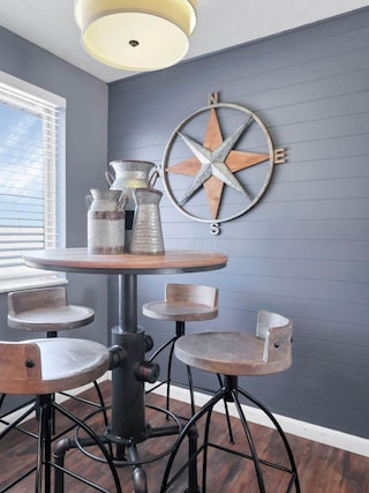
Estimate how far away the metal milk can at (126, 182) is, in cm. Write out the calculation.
Opposite edges: (157, 167), (124, 244)
True span: about 35.3 cm
Span in the image = sqrt((157 - 124)^2 + (244 - 167)^2) = 84 px
Focal length: about 360 px
Depth = focal length * true span / span in the image = 360 * 35.3 / 84 = 151.3 cm
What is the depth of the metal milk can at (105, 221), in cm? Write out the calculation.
Opposite edges: (105, 189), (105, 254)
True span: about 25.5 cm
Span in the image = 254 - 189 = 65 px
Depth = focal length * true span / span in the image = 360 * 25.5 / 65 = 141.2 cm
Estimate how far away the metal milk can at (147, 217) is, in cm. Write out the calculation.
Opposite edges: (147, 188), (147, 255)
True span: about 26.5 cm
Span in the image = 255 - 188 = 67 px
Depth = focal length * true span / span in the image = 360 * 26.5 / 67 = 142.4 cm
